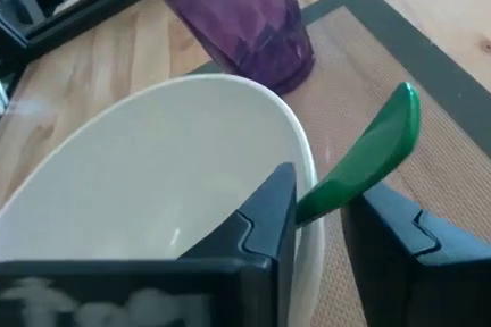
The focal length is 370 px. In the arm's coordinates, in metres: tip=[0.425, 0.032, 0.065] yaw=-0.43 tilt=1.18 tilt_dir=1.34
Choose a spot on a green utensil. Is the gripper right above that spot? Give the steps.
Green utensil: at (376, 150)
Where the gripper would land: (389, 273)
Gap right in the picture ≈ 0.020 m (as if seen from straight overhead; perspective puts the point's pixel left of the landing spot)
Gap up in the picture ≈ -0.016 m (as if seen from straight overhead; perspective puts the point's pixel above the landing spot)
Picture right, in the arm's axes = (cos(yaw), sin(yaw)) = (cos(-0.43), sin(-0.43)) = (0.909, -0.417)
Picture up, in the arm's axes = (-sin(yaw), cos(yaw)) = (0.417, 0.909)
Move = gap right * picture right + gap up * picture up = 0.020 * (0.909, -0.417) + (-0.016) * (0.417, 0.909) = (0.012, -0.023) m
Target = tip + move = (0.425, 0.032) + (0.012, -0.023) = (0.437, 0.009) m
Distance to move = sqrt(0.012^2 + (-0.023)^2) = 0.026 m
Lined up (within 0.02 m)? 0.026 >= 0.02, so no
